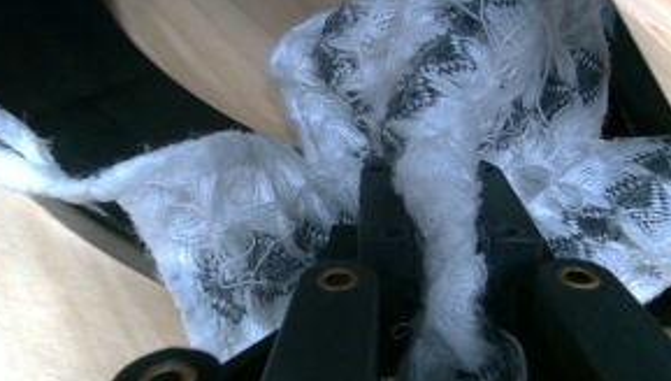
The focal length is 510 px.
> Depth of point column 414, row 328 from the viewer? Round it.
8 cm
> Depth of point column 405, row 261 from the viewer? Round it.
8 cm
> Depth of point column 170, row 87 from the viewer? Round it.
12 cm
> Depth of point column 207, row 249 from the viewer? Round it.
9 cm
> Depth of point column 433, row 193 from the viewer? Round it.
8 cm
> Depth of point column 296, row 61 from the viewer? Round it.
11 cm
